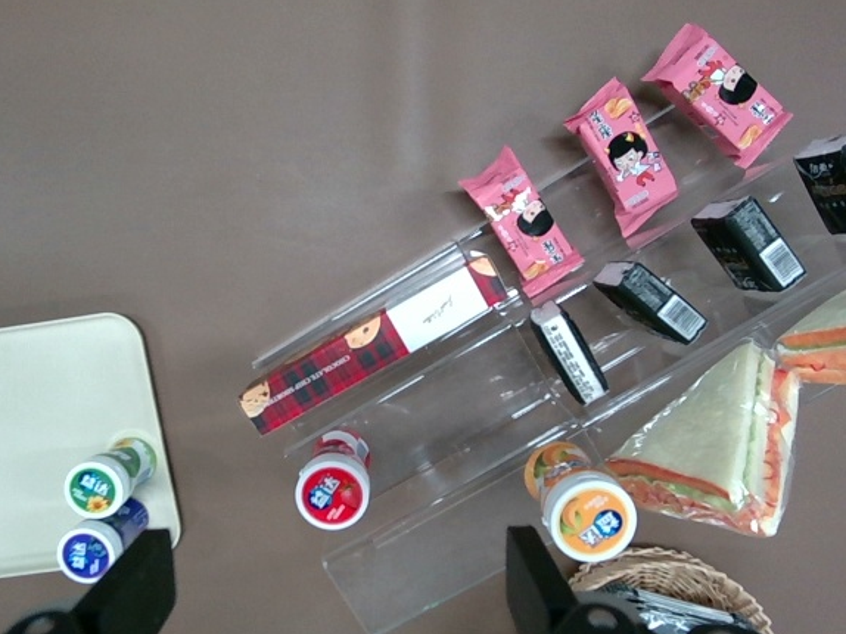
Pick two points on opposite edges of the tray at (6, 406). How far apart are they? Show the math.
Actual size ≈ 26.9 cm
Edges: (8, 327), (43, 571)
Size in pixels = sqrt((43 - 8)^2 + (571 - 327)^2) = 246 px
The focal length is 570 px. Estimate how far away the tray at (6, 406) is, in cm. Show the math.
Depth = focal length * actual size / size in pixels = 570 * 26.9 / 246 = 62.3 cm
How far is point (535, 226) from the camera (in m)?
0.49
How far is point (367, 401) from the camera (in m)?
0.58
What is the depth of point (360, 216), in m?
0.56
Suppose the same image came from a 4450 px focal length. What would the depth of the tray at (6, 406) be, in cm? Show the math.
Depth = focal length * actual size / size in pixels = 4450 * 26.9 / 246 = 486.6 cm
